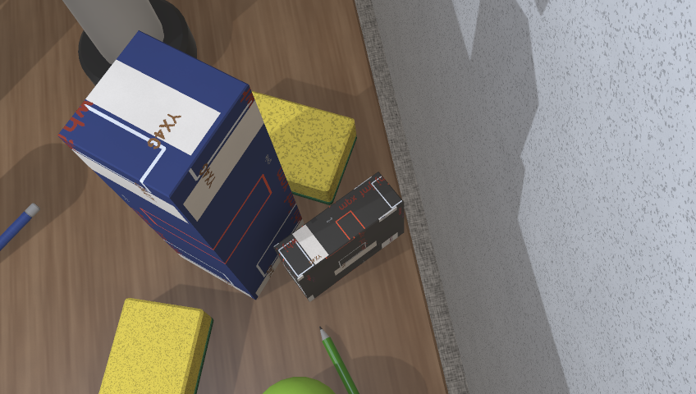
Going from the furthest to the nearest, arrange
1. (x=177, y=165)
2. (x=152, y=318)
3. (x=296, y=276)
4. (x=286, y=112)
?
(x=286, y=112), (x=152, y=318), (x=296, y=276), (x=177, y=165)

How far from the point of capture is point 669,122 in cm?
31.8

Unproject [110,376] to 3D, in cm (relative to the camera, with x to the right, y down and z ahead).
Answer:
(-16.7, 12.6, 50.6)

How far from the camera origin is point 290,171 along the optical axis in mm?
553

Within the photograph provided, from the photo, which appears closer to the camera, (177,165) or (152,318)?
(177,165)

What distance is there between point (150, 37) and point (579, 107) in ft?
0.82

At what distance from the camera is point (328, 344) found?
52.8 cm

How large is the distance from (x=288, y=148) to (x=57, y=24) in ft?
0.88

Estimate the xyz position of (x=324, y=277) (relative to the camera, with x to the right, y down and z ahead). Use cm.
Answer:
(-1.7, 5.8, 52.0)

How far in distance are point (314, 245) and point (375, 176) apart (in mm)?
65

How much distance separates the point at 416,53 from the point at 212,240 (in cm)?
72.3

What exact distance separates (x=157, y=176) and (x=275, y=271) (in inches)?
8.68

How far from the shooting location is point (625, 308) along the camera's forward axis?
0.42 metres

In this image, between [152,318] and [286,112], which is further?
[286,112]

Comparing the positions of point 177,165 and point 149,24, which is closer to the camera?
point 177,165

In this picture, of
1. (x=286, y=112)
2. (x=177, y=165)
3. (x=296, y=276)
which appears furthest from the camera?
(x=286, y=112)

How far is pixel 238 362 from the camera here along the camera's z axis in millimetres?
536

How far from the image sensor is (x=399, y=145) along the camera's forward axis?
4.911 feet

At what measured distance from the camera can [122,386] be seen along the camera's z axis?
50.3 centimetres

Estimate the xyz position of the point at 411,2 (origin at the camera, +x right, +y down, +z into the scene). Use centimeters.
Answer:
(9.0, -27.6, 101.9)

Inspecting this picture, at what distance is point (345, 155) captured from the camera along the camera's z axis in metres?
0.57

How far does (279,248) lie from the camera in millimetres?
493

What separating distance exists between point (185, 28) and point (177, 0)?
66 mm
